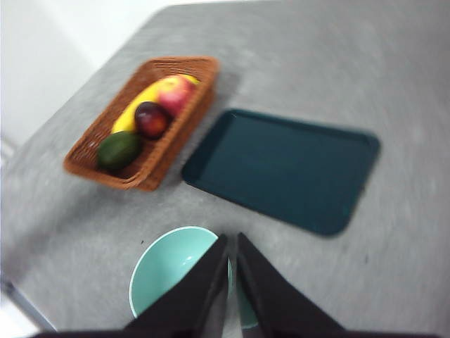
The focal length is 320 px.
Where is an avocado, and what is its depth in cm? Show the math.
Position in the image: (118, 149)
Edges: (119, 132), (119, 170)
Size in the image = 170 - 132 = 38 px
Physical size ≈ 6.5 cm
Depth = focal length · physical size / size in the image = 320 · 6.5 / 38 = 54.7 cm
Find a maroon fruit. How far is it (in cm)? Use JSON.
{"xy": [151, 118], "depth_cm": 53.5}
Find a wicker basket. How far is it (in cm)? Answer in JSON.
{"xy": [158, 170], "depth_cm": 50.0}
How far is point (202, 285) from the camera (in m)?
0.084
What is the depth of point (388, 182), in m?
0.391
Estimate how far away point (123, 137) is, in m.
0.536
